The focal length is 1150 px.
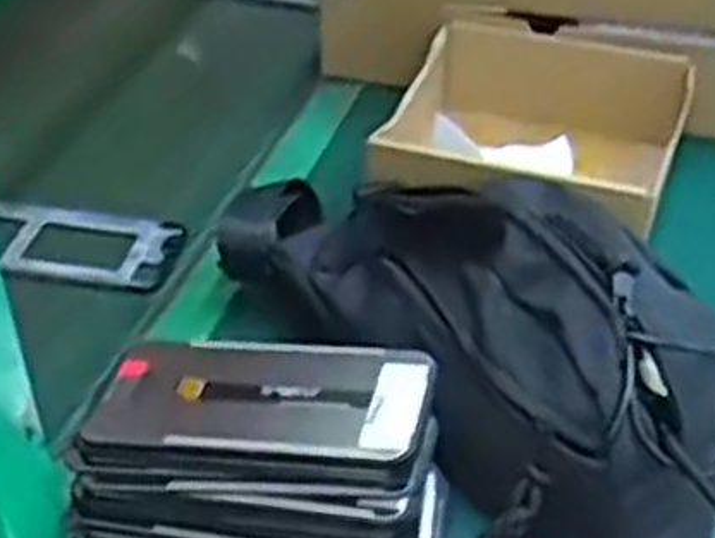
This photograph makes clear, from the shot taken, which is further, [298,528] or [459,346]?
[459,346]

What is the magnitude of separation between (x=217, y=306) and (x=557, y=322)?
25.9 cm

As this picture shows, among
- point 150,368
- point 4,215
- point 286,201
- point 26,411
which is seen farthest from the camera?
point 4,215

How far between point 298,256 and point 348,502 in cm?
20.6

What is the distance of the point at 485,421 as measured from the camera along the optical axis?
1.831 ft

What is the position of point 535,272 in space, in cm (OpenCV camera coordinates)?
(8.8, 0.2, 56.7)

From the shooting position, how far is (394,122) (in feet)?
2.49

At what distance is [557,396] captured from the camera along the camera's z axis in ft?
1.76

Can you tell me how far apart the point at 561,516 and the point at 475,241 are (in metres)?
0.16

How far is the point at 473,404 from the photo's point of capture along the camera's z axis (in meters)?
0.56

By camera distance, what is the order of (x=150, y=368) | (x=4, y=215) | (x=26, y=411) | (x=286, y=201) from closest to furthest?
(x=26, y=411) < (x=150, y=368) < (x=286, y=201) < (x=4, y=215)

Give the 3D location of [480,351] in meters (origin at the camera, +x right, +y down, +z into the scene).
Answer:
(0.061, 0.041, 0.571)

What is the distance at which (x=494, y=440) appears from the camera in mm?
553

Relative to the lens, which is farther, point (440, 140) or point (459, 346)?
point (440, 140)

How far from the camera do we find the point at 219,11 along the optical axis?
1155mm

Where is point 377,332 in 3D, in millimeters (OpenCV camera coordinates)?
(11, 35, 625)

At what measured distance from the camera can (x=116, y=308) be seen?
30.14 inches

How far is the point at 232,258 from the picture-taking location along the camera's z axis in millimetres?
696

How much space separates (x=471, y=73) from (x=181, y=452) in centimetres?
45.7

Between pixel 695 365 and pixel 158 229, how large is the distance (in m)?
0.40

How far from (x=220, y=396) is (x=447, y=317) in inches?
5.12

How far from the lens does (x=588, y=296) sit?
0.56 metres

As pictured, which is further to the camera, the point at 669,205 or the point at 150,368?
the point at 669,205
